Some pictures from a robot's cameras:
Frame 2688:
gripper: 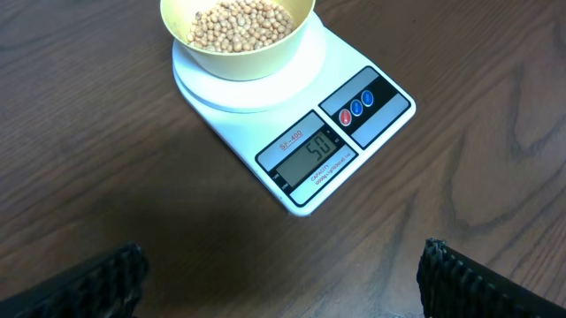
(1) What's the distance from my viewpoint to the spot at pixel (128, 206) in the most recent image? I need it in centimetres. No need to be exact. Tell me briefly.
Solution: Its depth is about 24 cm.
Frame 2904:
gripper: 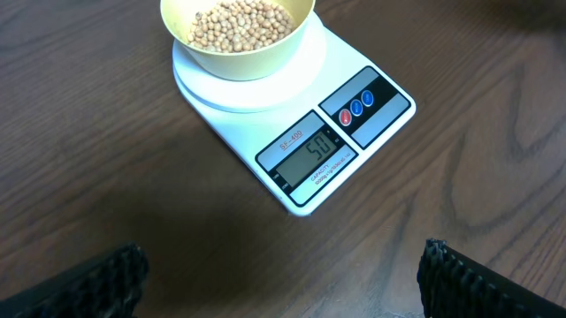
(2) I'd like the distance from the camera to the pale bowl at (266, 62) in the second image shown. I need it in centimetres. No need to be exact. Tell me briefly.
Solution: Approximately 21 cm.
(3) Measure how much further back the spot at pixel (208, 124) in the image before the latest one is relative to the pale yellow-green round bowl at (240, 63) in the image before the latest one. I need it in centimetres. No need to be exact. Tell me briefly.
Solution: Around 6 cm deeper.
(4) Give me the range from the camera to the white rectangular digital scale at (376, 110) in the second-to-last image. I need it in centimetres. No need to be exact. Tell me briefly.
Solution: Its depth is about 25 cm.
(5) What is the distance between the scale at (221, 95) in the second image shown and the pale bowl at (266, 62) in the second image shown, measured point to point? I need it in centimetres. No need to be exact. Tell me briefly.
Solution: The distance is about 5 cm.
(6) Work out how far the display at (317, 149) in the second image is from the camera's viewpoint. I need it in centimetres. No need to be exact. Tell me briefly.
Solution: 24 cm.
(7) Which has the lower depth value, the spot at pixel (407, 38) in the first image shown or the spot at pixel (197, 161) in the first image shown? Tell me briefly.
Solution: The spot at pixel (197, 161) in the first image shown is closer to the camera.
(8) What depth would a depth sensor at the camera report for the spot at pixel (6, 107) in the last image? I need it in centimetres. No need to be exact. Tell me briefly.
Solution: That's 28 cm.
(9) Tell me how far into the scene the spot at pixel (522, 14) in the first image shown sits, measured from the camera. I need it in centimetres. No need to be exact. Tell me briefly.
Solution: It's 32 cm away.
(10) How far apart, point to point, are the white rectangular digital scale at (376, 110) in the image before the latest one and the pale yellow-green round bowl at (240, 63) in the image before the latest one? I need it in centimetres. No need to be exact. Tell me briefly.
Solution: Somewhere around 12 cm.
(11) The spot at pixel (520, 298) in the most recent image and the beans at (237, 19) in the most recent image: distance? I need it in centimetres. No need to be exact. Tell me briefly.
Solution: Straight line: 27 cm.
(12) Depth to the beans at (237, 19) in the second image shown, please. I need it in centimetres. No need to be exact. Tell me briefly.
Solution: 26 cm.
